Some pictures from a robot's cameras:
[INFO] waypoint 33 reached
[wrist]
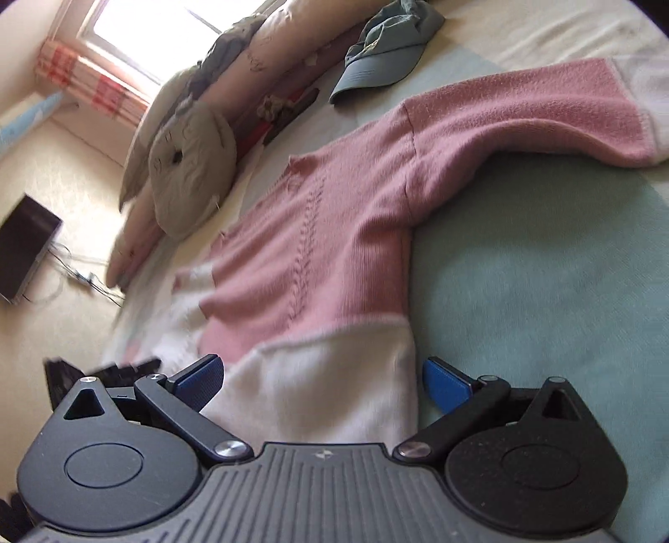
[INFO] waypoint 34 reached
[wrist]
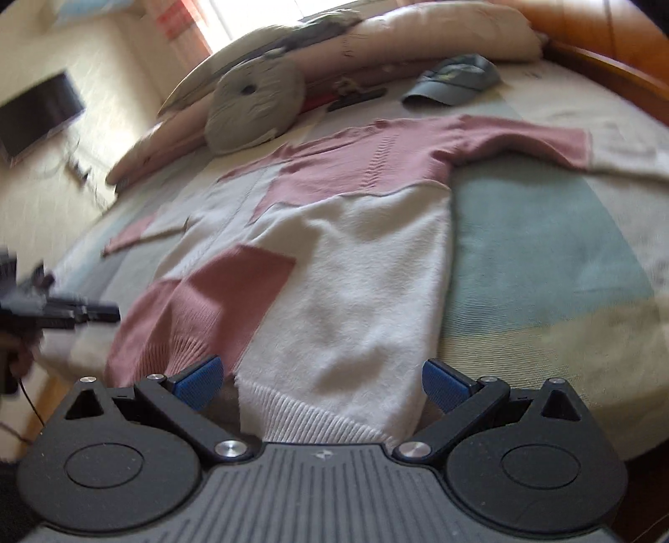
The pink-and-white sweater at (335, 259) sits 278 mm from the camera.
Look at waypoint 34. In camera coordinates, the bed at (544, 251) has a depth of 197 mm.
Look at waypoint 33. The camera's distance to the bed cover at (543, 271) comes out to 117 mm.
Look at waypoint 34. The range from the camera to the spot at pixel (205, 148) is 1011 mm.
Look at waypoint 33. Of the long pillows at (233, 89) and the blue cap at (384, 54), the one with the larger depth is the long pillows.
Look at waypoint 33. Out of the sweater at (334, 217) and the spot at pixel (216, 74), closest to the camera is the sweater at (334, 217).
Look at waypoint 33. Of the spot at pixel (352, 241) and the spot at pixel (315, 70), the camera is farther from the spot at pixel (315, 70).
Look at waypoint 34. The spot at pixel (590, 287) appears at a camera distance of 160 mm.
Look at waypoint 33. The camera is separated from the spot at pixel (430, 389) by 133 mm.
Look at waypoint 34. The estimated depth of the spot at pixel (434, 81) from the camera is 503 mm.
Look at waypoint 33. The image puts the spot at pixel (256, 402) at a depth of 204 mm.
